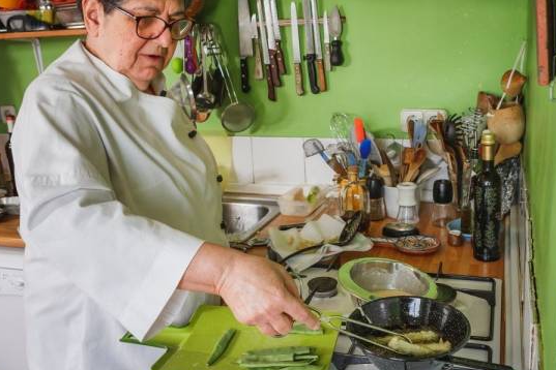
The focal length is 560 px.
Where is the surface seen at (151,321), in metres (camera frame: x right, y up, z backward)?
(-0.20, -0.22, -0.91)

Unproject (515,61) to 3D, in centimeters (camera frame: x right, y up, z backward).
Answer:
(77, 40, -177)

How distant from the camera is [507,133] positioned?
1.58m

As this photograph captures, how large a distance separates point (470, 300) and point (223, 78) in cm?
128

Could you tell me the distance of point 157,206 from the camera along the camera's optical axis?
1203mm

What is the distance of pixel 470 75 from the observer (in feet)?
6.04

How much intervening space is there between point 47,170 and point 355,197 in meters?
1.04

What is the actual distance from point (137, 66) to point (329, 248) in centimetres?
66

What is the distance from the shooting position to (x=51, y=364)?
1293 mm

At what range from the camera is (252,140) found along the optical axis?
2.16 metres

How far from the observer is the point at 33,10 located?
2150 millimetres

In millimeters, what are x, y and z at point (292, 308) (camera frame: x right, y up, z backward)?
(22, -189, -852)

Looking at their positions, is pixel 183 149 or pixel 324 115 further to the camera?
pixel 324 115

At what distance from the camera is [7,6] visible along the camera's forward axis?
2171mm

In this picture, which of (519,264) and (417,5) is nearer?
(519,264)

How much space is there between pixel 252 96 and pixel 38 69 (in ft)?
3.42

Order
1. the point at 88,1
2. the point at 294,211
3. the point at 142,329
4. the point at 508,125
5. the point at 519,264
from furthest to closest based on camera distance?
the point at 294,211
the point at 508,125
the point at 519,264
the point at 88,1
the point at 142,329

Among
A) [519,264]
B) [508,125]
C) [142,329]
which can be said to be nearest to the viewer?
[142,329]

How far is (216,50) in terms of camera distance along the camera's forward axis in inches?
82.0

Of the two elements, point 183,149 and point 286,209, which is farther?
point 286,209

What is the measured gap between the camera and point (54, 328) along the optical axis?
1.26 meters

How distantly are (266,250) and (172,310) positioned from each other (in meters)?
0.63

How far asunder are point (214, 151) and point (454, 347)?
1.53 metres
